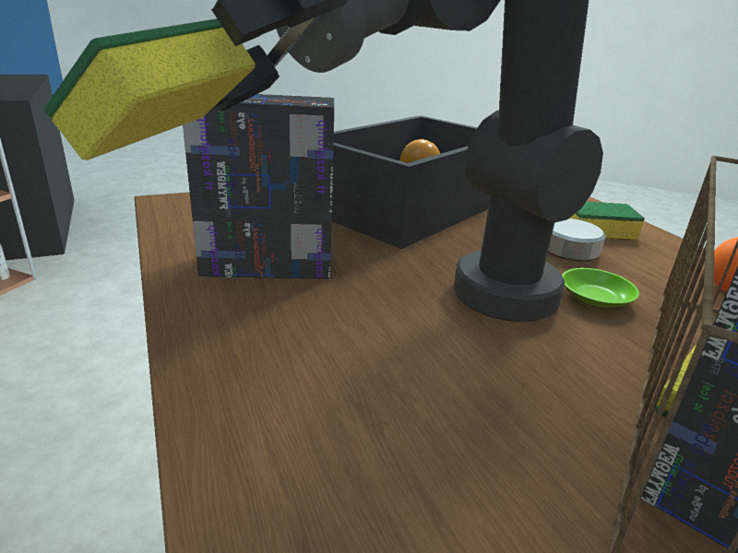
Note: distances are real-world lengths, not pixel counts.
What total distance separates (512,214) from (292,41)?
0.949 ft

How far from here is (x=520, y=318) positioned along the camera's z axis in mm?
595

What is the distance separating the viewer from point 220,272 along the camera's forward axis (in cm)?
65.2

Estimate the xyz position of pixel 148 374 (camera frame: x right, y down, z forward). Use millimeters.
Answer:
(-637, 283, 1541)

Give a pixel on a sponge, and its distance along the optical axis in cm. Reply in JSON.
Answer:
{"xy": [613, 219], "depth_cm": 82.3}

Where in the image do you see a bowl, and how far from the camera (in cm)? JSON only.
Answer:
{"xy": [600, 288], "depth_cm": 67.8}

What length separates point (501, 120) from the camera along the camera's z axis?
1.796 ft

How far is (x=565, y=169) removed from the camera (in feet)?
1.738

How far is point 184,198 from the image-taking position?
890 mm

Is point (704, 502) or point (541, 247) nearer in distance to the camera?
point (704, 502)

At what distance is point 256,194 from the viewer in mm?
610

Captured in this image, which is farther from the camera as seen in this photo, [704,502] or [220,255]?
[220,255]

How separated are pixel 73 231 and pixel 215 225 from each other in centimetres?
209.9

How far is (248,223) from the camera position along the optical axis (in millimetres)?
625

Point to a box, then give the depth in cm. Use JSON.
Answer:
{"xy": [263, 187], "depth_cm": 60.6}

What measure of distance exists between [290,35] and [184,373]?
12.01 inches

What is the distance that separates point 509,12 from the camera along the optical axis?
0.489m

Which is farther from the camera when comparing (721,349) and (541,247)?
(541,247)

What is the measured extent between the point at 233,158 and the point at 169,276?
0.562 ft

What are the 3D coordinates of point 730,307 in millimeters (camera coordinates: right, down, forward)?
(211, 18, 312)
